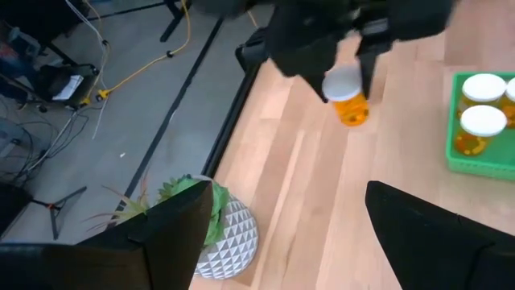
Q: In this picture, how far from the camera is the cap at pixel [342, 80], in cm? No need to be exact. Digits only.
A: 29
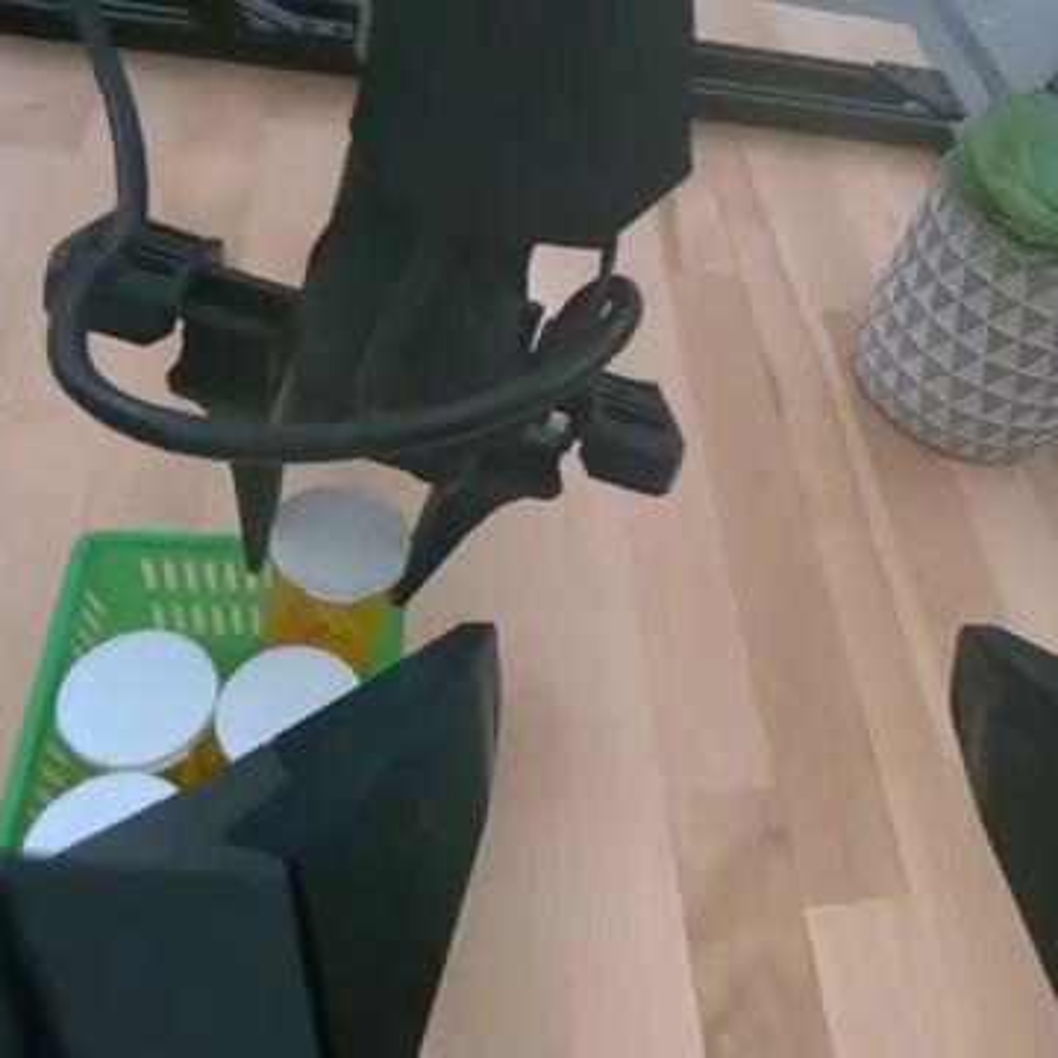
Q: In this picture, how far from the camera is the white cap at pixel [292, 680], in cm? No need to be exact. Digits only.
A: 30
